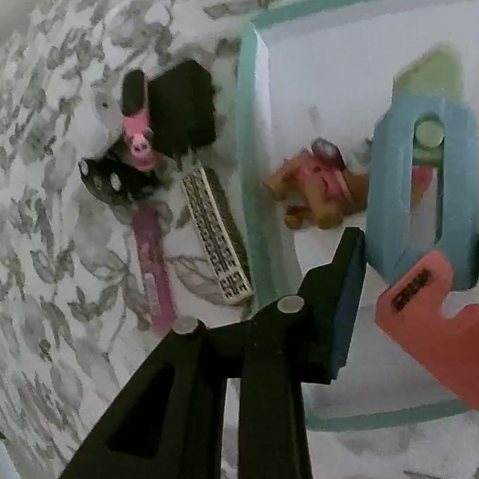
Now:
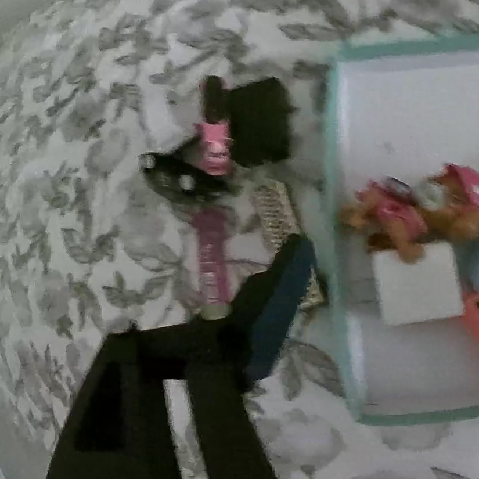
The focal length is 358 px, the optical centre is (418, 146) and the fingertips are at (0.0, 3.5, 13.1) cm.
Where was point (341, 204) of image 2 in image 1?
[261, 179]
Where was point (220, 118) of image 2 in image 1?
[138, 110]
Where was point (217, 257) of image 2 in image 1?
[155, 256]
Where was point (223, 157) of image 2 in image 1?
[145, 149]
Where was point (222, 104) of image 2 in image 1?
[143, 96]
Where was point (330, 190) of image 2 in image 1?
[247, 165]
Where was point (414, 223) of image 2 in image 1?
[337, 189]
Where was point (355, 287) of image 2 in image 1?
[278, 272]
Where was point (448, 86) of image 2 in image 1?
[375, 37]
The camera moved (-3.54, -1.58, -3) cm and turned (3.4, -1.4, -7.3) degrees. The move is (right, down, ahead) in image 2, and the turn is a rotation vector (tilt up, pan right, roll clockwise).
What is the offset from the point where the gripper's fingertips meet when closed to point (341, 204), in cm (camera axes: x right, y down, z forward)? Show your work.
In image 1: (261, 179)
Lens distortion: too large to triangulate
Depth ≈ 20.8 cm
Right of the camera = (x - centre x) · depth / focal length = (341 - 418) · 20.8 / 358 = -4.5 cm
Down from the camera = (y - centre y) · depth / focal length = (204 - 146) · 20.8 / 358 = 3.4 cm
From the fingertips = (right, down, depth) - fingertips = (-4.5, 3.4, 20.8) - (0.0, 3.5, 13.1) = (-4.5, -0.1, 7.7) cm
Between the fingers? no
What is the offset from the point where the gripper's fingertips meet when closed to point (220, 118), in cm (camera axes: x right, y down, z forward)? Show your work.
In image 1: (138, 110)
Lens distortion: too large to triangulate
Depth ≈ 19.9 cm
Right of the camera ≈ -12.4 cm
Down from the camera ≈ -1.7 cm
From the fingertips = (right, down, depth) - fingertips = (-12.4, -1.7, 19.9) - (0.0, 3.5, 13.1) = (-12.4, -5.2, 6.8) cm
Between the fingers? no
